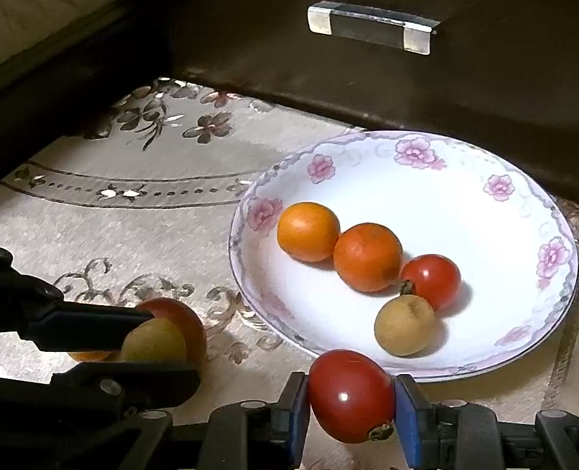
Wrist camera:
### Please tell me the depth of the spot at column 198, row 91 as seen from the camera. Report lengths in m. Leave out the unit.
0.412

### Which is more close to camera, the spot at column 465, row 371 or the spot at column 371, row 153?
spot at column 465, row 371

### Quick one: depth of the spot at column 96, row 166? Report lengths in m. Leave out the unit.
0.353

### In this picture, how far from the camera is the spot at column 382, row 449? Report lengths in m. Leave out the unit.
0.177

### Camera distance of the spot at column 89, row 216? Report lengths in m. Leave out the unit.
0.308

